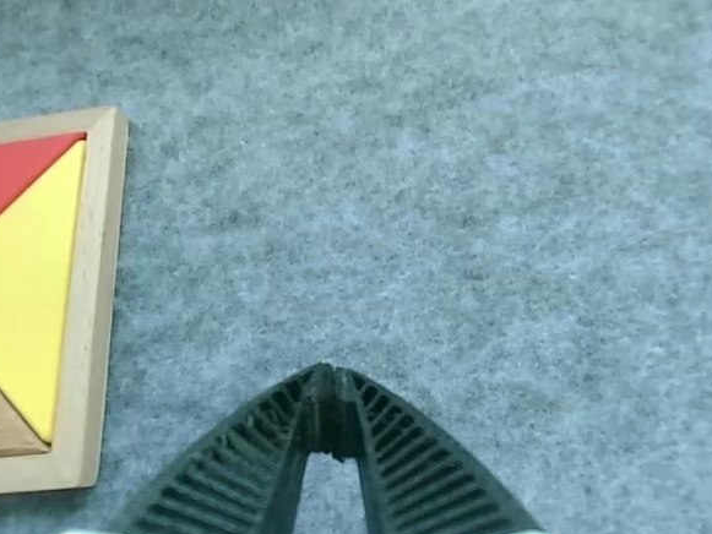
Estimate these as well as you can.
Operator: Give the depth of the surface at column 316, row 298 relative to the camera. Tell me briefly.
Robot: Approximately 163 mm.
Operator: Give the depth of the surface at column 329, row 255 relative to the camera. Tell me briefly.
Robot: Approximately 167 mm.
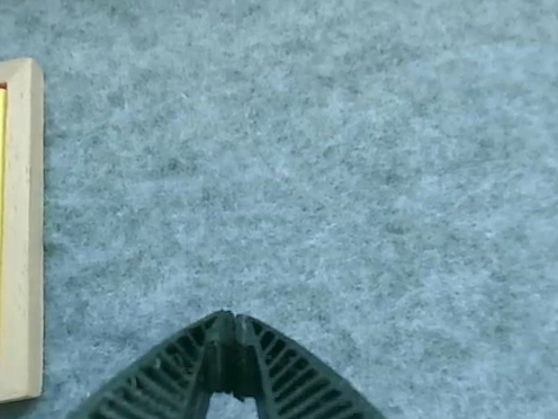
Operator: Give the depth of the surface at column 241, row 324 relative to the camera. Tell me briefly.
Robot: Approximately 122 mm.
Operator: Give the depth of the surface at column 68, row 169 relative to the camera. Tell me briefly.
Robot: Approximately 178 mm.
